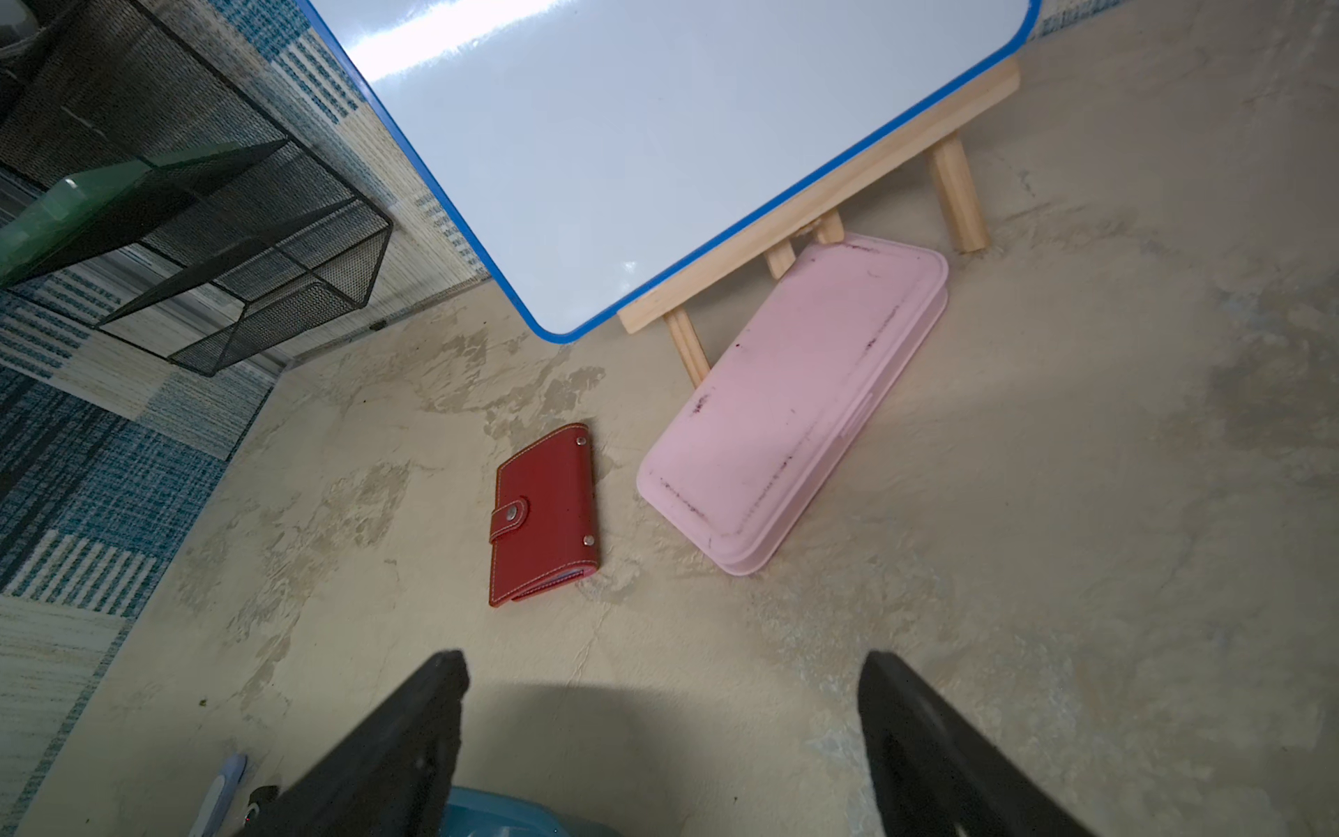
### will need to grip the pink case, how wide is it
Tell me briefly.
The pink case: about 8.8 cm.

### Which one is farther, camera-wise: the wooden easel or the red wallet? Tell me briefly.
I'd go with the red wallet.

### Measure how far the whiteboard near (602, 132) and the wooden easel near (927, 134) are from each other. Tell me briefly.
Somewhere around 16.3 cm.

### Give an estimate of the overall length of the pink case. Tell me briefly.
19.8 cm end to end.

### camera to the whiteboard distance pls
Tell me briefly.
That's 24.0 cm.

